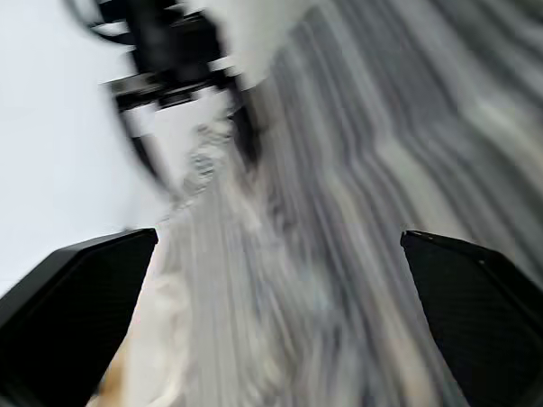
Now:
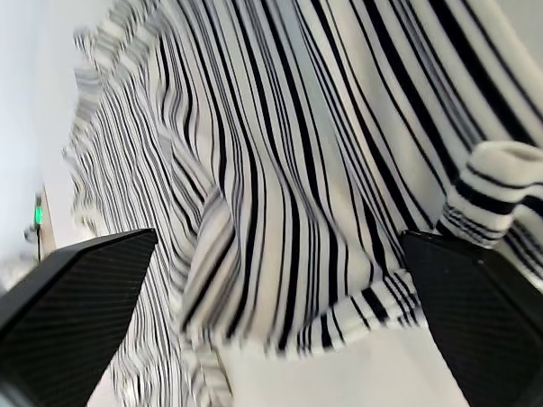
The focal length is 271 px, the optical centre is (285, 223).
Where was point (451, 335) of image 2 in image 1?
on the gripper
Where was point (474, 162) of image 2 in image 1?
moved
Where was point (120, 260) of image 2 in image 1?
on the gripper
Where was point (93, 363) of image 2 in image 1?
on the gripper
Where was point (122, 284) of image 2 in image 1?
on the gripper
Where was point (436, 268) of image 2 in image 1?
on the gripper
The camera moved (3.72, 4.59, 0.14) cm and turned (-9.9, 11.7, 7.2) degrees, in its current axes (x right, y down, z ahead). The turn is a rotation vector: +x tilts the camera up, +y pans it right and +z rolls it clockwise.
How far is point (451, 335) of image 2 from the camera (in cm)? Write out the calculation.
Match in image 1: it moves with the camera, so can't triangulate
Depth by eye ≈ 7.0 cm
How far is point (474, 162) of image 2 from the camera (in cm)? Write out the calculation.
Match in image 1: it moved, so can't triangulate
Depth by eye ≈ 6.6 cm
